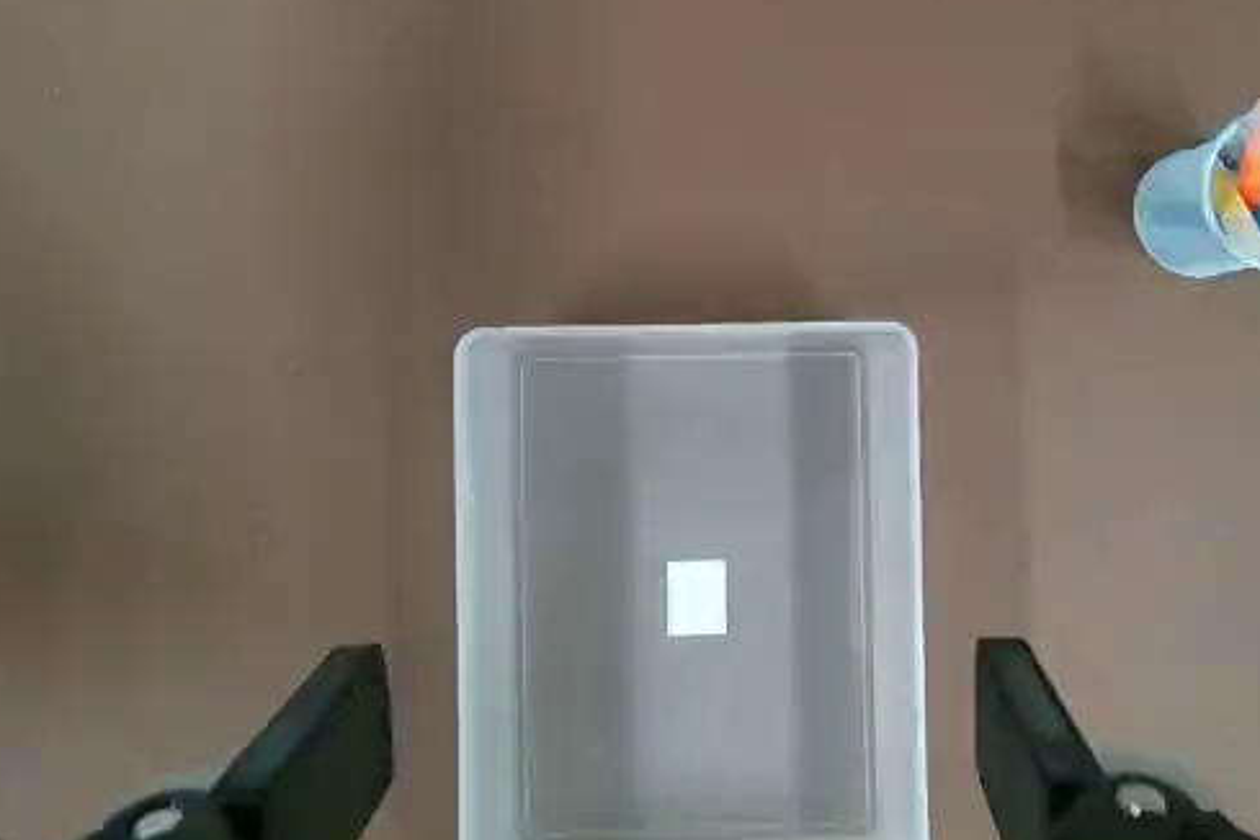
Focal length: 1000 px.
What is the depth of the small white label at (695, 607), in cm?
59.7
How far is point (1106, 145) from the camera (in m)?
0.633
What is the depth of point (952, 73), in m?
0.632
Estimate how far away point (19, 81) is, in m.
0.611
